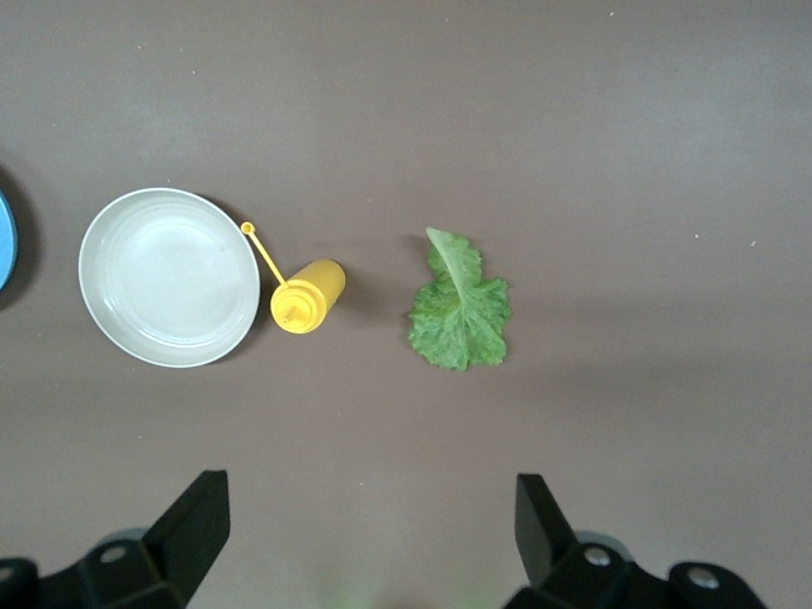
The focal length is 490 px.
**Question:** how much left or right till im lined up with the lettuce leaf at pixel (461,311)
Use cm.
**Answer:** Right: 7.1 centimetres

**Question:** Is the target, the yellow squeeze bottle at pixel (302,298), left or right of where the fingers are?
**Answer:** Left

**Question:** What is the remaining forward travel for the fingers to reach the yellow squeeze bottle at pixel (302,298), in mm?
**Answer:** 250 millimetres

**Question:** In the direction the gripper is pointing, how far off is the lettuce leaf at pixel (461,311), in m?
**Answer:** 0.377 metres

